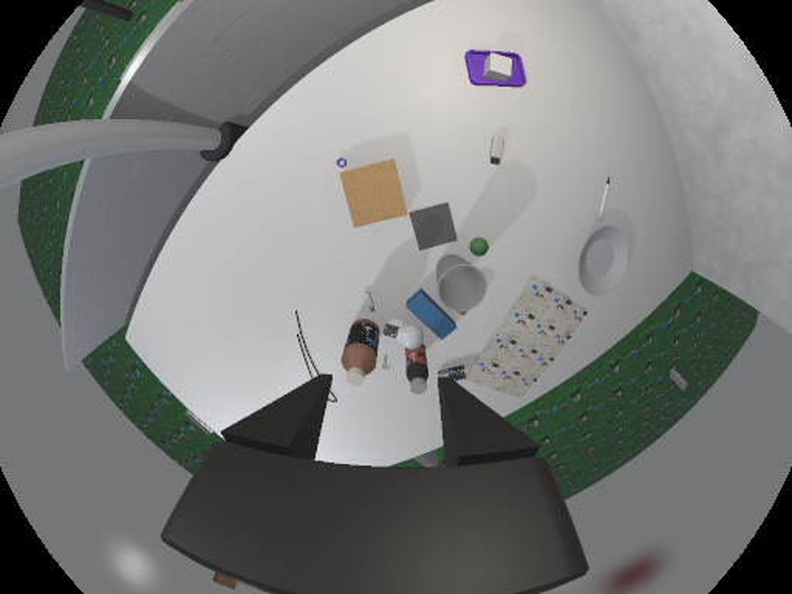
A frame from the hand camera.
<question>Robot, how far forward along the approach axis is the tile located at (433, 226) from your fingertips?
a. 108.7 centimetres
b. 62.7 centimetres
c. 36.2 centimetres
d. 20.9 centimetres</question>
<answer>c</answer>
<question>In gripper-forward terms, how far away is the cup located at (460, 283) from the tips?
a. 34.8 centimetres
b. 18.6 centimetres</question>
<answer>a</answer>
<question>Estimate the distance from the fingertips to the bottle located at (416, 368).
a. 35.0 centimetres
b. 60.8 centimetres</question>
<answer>a</answer>
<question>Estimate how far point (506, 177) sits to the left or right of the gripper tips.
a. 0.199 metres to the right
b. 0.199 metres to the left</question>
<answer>a</answer>
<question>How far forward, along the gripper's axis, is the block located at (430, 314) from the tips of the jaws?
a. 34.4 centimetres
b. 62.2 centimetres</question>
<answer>a</answer>
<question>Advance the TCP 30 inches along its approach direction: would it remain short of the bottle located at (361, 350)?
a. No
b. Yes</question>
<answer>a</answer>
